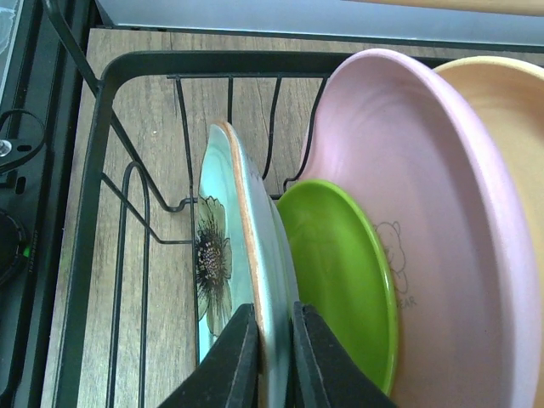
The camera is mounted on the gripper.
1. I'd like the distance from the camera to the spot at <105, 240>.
27.1 cm
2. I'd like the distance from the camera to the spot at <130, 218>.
28.0 cm
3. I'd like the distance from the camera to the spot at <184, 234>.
28.2 cm
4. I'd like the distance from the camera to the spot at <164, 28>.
41.2 cm
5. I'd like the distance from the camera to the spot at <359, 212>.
16.7 cm
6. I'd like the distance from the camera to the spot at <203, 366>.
6.0 cm
